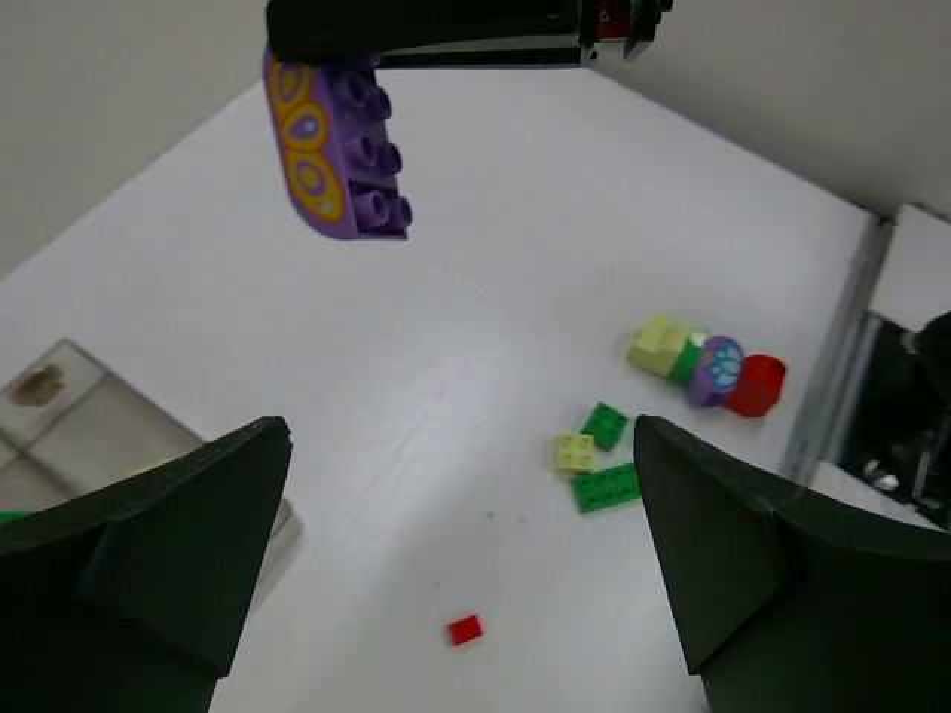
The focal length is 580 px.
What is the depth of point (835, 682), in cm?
6.9
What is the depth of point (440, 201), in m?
0.63
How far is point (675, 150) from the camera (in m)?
0.71
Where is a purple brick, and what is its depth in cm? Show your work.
Location: (342, 164)
Opposite edges: (322, 67), (356, 238)
Apparent span = √((356 - 322)² + (238 - 67)²) = 174 px
Actual span ≈ 4.4 cm
Distance = focal length · actual span / apparent span = 580 · 4.4 / 174 = 14.7 cm
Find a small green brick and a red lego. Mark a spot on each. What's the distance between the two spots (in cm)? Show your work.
Small green brick: pixel (605, 424), depth ≈ 51.8 cm
Red lego: pixel (758, 392), depth ≈ 52.2 cm
Difference in the image plane ≈ 14.2 cm
Depth difference = 52.2 - 51.8 = 0.4 cm
Total distance = √(difference in the image plane² + depth difference²) = √(14.2² + 0.4²) = 14.2 cm
